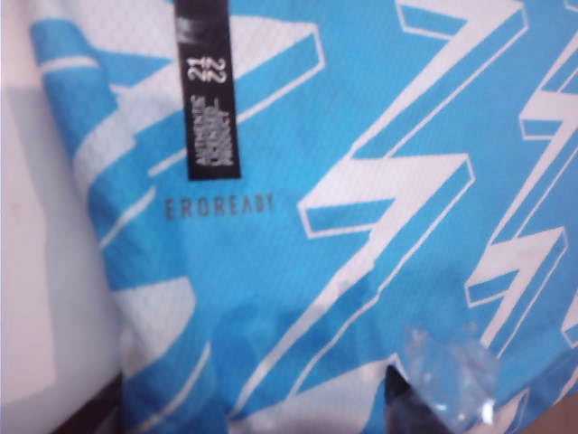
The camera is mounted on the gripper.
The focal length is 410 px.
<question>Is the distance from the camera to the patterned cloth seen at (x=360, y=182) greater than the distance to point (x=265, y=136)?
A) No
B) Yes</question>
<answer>B</answer>
